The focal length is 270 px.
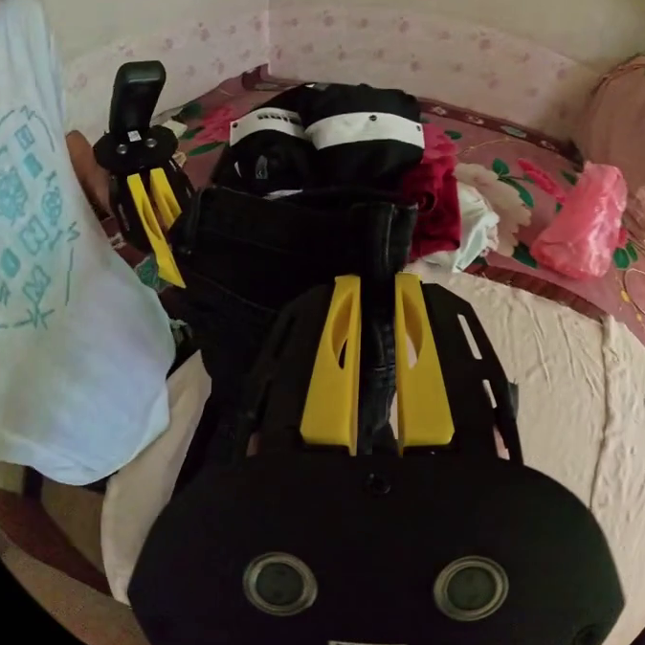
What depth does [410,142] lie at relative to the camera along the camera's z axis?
21.68 inches

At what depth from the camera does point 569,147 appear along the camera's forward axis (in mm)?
1018

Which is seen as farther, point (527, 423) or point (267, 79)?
point (267, 79)

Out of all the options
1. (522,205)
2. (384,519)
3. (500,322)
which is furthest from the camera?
(522,205)

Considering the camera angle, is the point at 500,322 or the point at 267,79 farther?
the point at 267,79

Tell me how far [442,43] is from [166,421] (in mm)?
2236

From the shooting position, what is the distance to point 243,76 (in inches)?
60.68

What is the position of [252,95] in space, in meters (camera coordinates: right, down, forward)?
(-0.624, -1.652, 1.544)

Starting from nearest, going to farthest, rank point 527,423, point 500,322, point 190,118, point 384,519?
point 384,519, point 527,423, point 500,322, point 190,118

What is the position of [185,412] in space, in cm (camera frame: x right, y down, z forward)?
(-26.2, 17.4, 47.4)

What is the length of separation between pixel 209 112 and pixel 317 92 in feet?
4.974

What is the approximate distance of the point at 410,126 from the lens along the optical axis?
0.543m

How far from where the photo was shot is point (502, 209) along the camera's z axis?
0.786 metres

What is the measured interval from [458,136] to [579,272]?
100.9 centimetres

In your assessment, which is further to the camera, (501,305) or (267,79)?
(267,79)

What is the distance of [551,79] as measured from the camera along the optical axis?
2.583ft

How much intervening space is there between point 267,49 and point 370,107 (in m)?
2.025

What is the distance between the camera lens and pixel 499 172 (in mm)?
907

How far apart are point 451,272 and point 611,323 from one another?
1.568 ft

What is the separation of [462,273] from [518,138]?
4.654 ft

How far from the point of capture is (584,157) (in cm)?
91.4

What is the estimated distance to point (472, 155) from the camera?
3.218 feet

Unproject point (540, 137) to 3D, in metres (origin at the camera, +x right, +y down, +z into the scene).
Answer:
(1.440, -1.224, 1.109)
